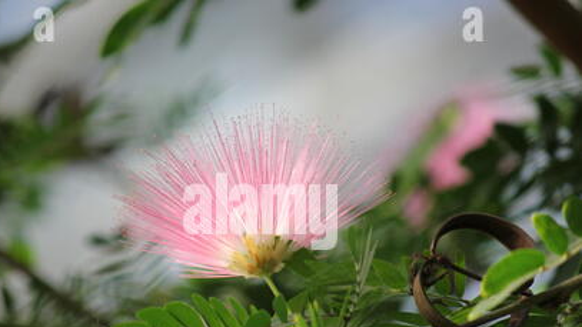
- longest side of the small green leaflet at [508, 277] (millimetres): 17
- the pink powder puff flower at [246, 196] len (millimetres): 54
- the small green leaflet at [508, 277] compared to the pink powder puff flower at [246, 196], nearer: small green leaflet
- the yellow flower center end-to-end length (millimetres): 13
